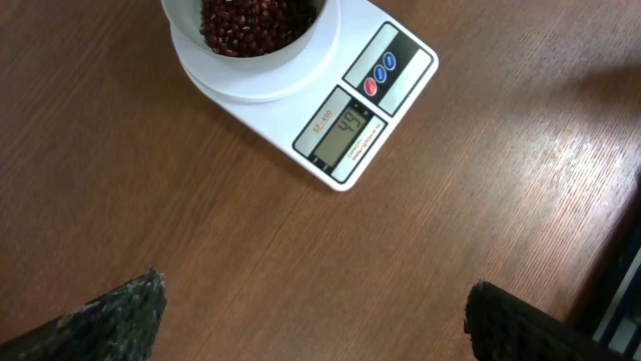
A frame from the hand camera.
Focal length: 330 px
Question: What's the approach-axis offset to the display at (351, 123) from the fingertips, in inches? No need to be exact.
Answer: 8 in

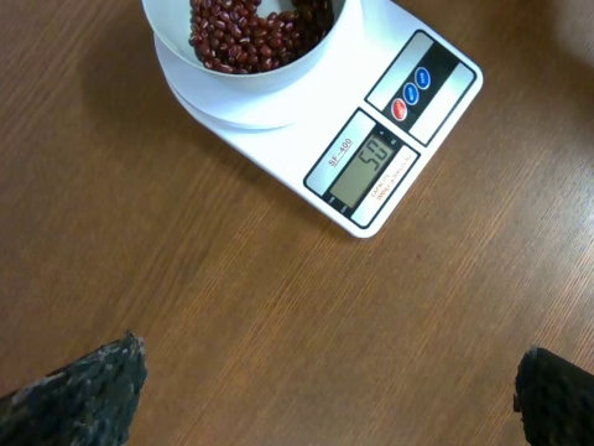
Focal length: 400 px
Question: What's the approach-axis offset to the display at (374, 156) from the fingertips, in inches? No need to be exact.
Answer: 8 in

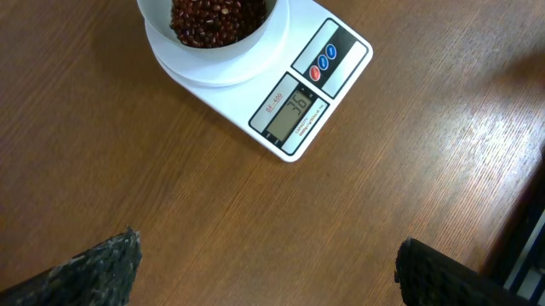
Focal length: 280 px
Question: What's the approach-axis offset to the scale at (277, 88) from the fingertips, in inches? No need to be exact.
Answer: 8 in

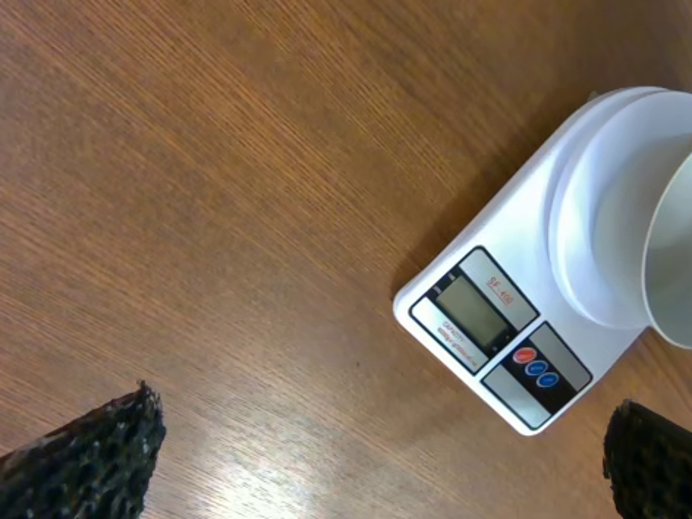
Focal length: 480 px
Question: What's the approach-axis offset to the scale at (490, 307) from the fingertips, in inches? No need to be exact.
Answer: 7 in

